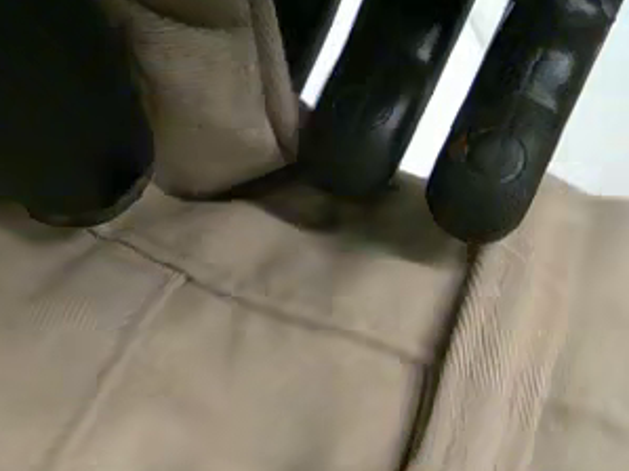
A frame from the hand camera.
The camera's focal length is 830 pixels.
Looking through the camera, the spot at pixel (609, 133) is about 80.2 cm away.
The segment joining the spot at pixel (484, 127) and the spot at pixel (533, 110) has a length of 0.7 cm.
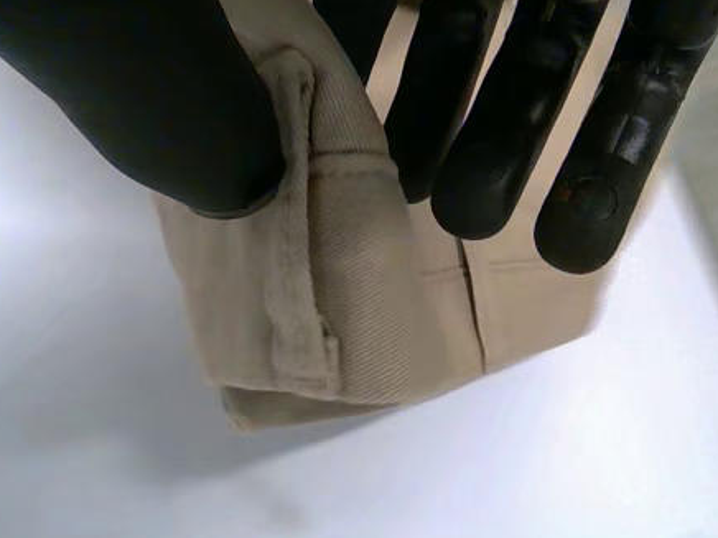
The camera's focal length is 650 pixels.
Looking through the camera, the spot at pixel (710, 99) is about 58.6 cm away.
The segment joining the spot at pixel (519, 451) and the spot at pixel (318, 453) has a length of 12.7 cm.
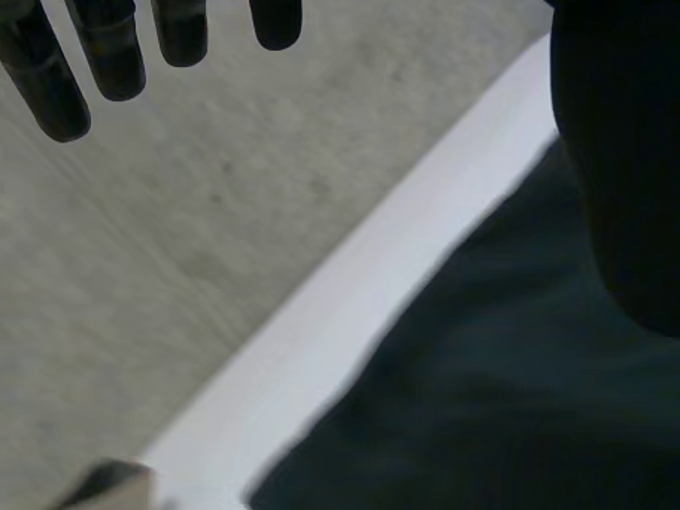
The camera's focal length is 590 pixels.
Looking through the camera, the spot at pixel (9, 509) is about 56.2 cm away.
The segment joining the spot at pixel (312, 413) and the spot at pixel (331, 202) has a length of 39.1 cm.
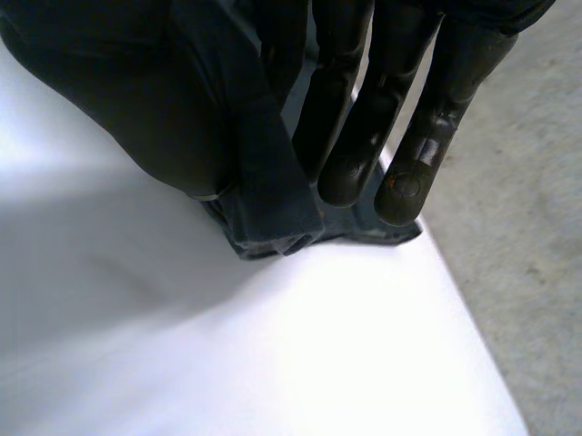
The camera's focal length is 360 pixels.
Looking through the camera, the spot at pixel (166, 338) is about 16.6 cm away.
The segment joining the spot at pixel (488, 271) and the spot at pixel (572, 197) has a length of 14.8 cm.
